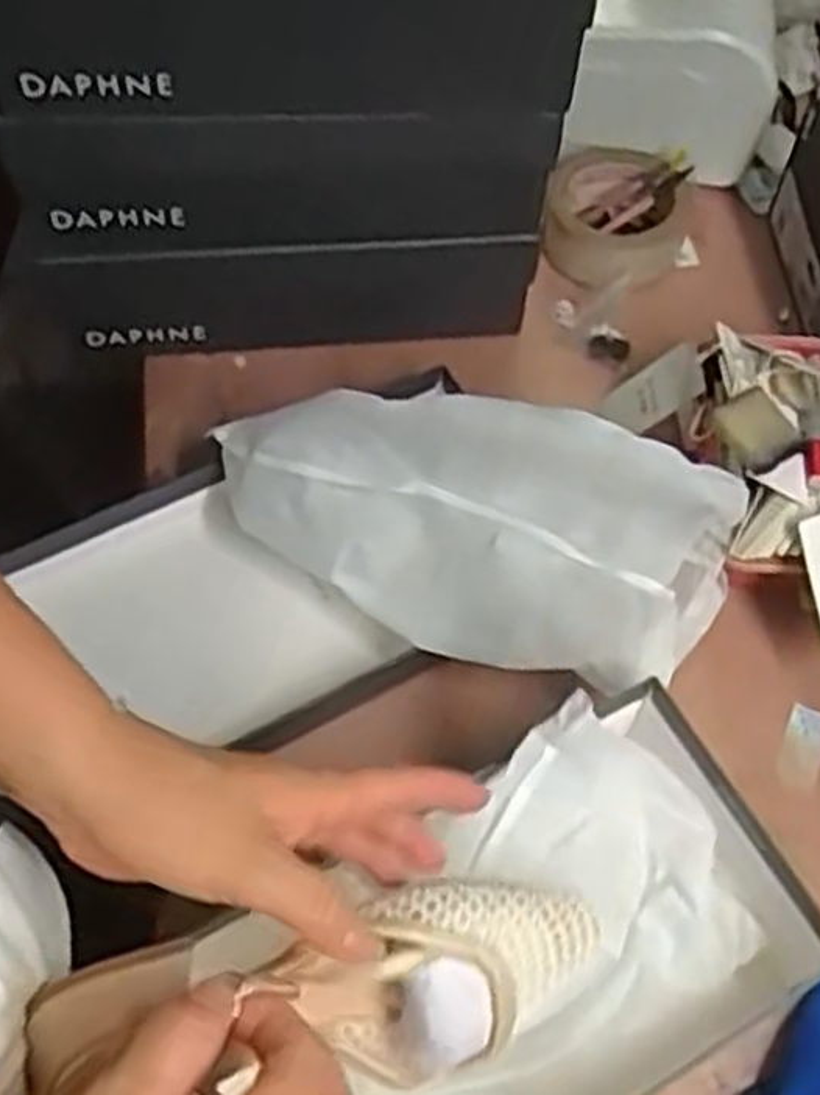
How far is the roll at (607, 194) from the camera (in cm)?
83.3
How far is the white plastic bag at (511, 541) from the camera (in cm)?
63.3
